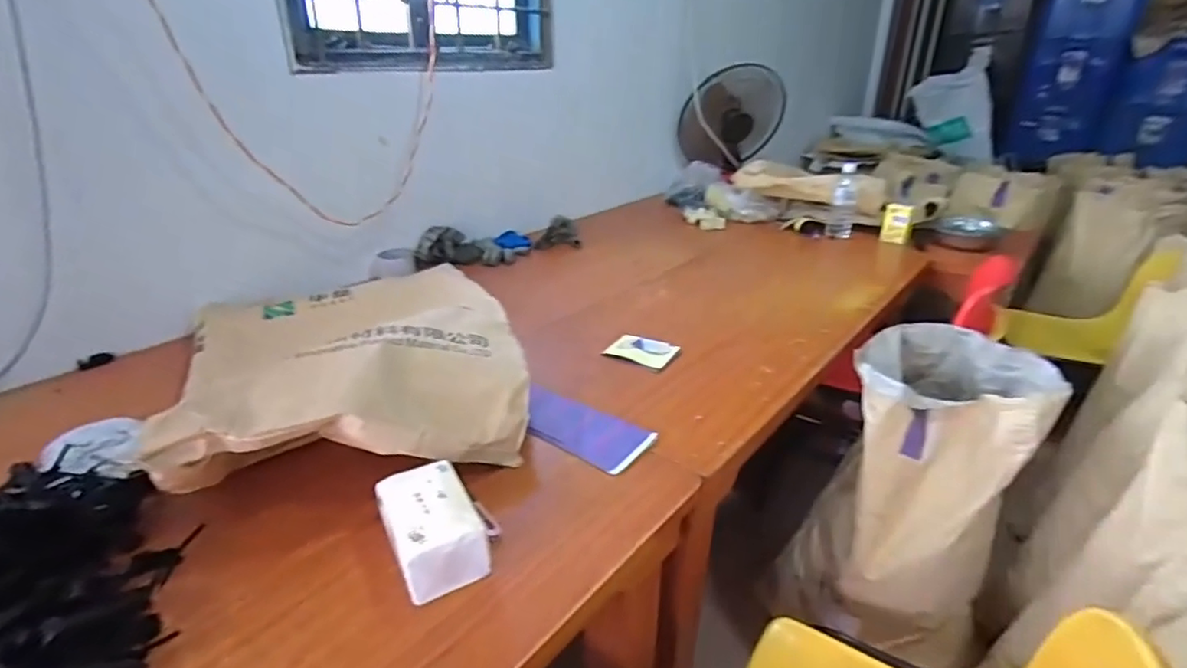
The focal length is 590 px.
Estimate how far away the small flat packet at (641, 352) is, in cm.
111.4
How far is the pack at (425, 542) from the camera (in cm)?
66.5
